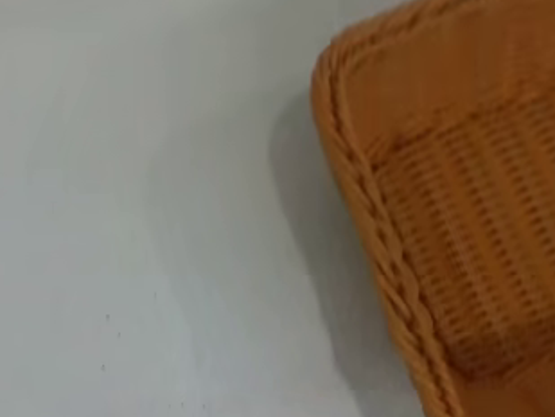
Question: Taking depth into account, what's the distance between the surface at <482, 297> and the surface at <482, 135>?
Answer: 83 mm

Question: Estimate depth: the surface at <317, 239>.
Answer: 538 mm

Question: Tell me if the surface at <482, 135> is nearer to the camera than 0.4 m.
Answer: No

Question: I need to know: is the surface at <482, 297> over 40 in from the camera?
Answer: No

